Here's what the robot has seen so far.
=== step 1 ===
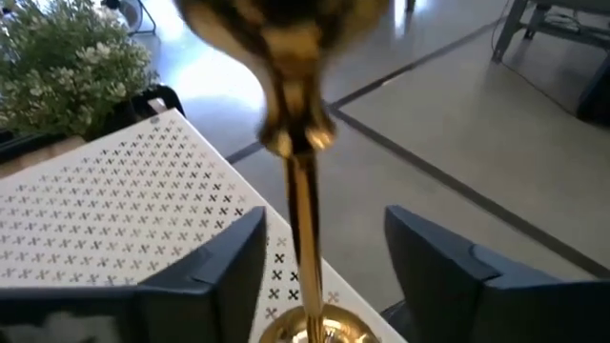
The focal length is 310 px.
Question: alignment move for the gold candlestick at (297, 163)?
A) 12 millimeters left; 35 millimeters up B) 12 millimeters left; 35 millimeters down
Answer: A

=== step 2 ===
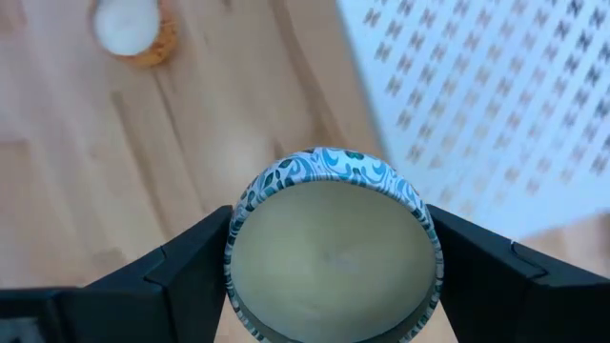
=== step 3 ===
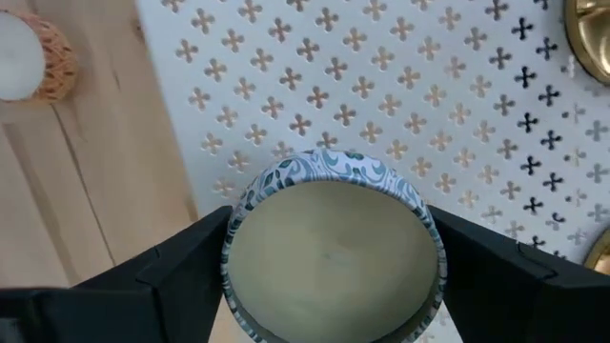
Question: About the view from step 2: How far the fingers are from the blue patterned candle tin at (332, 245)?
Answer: 31 millimeters.

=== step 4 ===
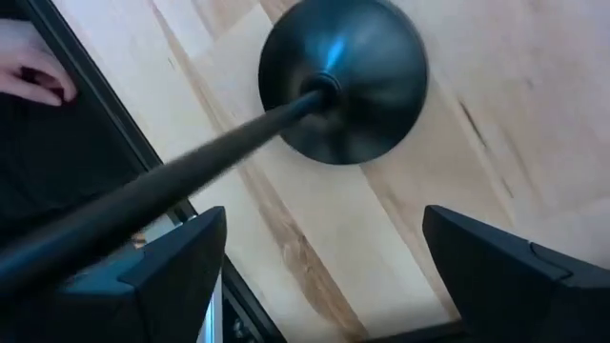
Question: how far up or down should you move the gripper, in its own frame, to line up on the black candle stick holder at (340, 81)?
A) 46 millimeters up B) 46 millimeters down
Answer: A

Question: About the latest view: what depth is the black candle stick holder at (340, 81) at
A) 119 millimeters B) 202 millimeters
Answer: A

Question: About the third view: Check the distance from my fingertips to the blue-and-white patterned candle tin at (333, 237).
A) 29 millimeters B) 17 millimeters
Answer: A

